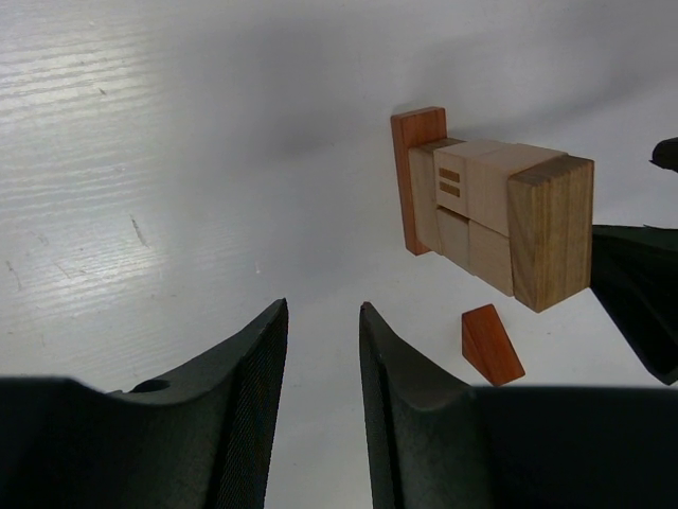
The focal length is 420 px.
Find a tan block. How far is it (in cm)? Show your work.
Pixel: (488, 170)
Edges: (472, 220), (524, 145)
Size in the image = √((524 - 472)² + (220 - 145)²) = 91 px
True size ≈ 3.9 cm
Depth = focal length × true size / size in the image = 420 × 3.9 / 91 = 18.0 cm
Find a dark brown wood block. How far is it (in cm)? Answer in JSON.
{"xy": [422, 126], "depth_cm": 24.0}
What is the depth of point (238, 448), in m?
0.07
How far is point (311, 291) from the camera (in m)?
0.27
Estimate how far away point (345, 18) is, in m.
0.22
